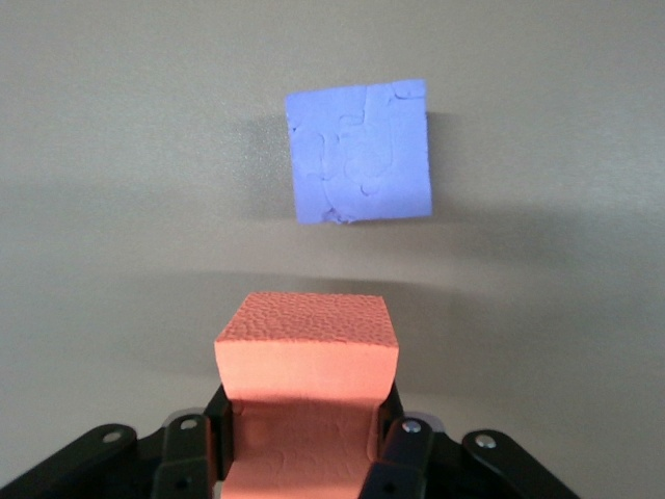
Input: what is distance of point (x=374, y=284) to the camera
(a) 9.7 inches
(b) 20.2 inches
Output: (a) 9.7 inches
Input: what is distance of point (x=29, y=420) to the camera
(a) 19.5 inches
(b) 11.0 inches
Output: (b) 11.0 inches
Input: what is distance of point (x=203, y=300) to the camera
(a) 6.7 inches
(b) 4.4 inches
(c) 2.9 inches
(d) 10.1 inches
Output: (d) 10.1 inches
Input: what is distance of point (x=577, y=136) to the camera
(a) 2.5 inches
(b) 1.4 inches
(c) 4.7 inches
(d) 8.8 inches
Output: (d) 8.8 inches
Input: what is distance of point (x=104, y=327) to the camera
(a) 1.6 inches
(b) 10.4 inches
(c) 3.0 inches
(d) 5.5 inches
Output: (b) 10.4 inches
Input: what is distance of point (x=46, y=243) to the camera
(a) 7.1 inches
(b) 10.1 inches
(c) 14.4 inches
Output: (b) 10.1 inches
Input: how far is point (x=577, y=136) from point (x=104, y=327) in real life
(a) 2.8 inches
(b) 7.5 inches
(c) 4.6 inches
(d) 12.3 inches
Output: (d) 12.3 inches
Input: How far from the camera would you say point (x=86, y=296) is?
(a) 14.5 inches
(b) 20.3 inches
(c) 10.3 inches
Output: (c) 10.3 inches
